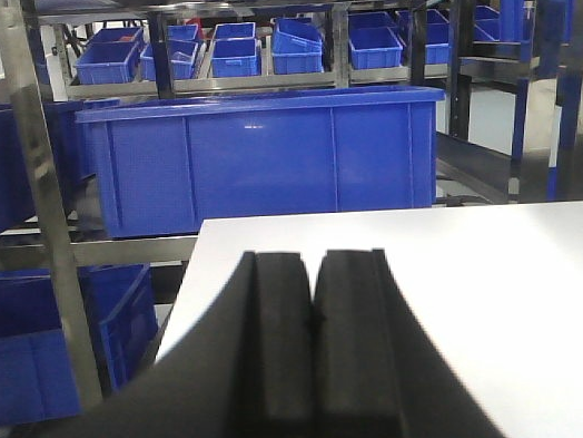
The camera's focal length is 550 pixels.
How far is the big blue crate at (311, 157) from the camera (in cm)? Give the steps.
True size ≈ 44.8 cm
Opposite edges: (96, 173), (436, 149)
Apparent size = sqrt((436 - 96)^2 + (173 - 149)^2) = 341 px
Depth = focal length * true size / apparent size = 550 * 44.8 / 341 = 72.3 cm
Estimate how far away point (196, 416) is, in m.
0.065
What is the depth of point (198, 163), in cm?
72.0
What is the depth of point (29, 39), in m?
0.679
